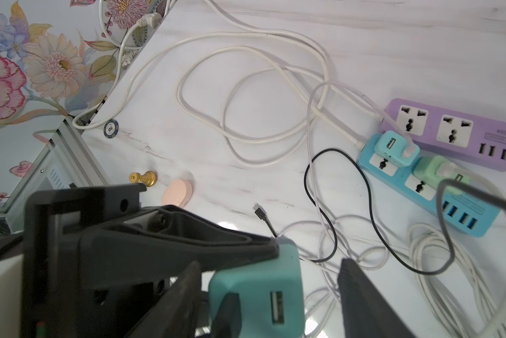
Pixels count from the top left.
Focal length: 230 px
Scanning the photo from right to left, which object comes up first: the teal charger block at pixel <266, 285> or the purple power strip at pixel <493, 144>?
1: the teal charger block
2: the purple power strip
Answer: 2
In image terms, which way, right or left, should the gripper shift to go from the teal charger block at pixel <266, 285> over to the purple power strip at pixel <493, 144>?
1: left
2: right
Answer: 2
